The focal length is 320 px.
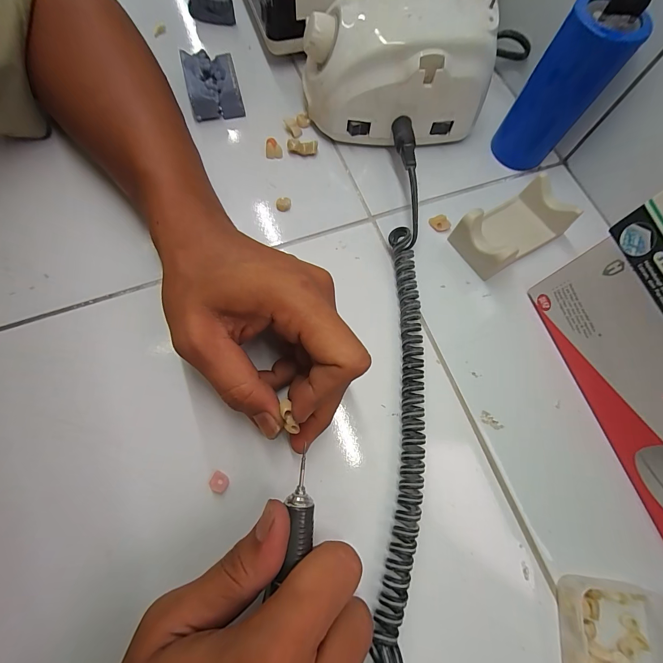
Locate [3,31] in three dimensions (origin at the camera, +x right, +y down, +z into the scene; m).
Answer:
(-0.197, -0.181, 0.191)

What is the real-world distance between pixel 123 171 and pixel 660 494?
39.8cm

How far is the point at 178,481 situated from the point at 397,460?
0.140m

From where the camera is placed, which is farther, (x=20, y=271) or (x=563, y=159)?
(x=563, y=159)

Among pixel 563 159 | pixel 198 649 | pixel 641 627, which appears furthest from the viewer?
pixel 563 159

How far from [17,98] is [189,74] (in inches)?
4.74

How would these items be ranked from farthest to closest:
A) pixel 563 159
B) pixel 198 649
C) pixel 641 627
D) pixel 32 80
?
pixel 563 159
pixel 32 80
pixel 641 627
pixel 198 649

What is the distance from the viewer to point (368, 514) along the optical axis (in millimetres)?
198

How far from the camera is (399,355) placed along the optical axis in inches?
9.13

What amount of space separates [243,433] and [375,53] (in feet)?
0.919

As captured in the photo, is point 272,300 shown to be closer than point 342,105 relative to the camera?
Yes

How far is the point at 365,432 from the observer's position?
21.6 centimetres

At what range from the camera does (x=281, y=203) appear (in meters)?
0.259

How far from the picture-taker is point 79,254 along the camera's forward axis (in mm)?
242

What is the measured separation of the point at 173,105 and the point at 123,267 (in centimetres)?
12.5

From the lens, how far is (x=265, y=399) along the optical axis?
17.3 cm

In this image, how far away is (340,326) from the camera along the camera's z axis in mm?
159

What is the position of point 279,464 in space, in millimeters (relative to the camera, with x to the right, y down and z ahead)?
(-33, 84, 201)

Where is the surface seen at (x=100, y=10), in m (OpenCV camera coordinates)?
(-0.160, -0.222, 0.220)

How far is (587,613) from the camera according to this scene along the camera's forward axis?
0.179 metres

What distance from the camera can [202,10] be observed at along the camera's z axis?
307 mm

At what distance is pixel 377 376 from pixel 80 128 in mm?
272

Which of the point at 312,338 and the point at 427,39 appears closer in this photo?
the point at 312,338
